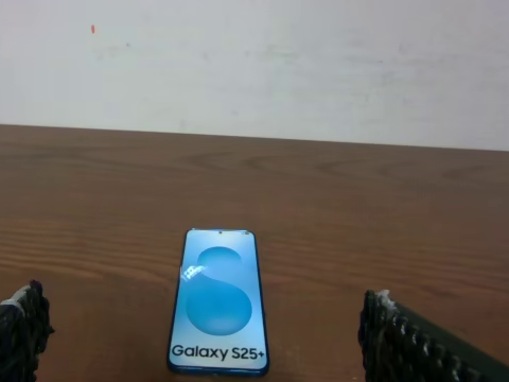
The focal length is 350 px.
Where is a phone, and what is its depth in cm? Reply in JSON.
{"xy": [217, 334], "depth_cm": 26.5}
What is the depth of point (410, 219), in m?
0.421
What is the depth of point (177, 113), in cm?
59.6
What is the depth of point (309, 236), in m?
0.385
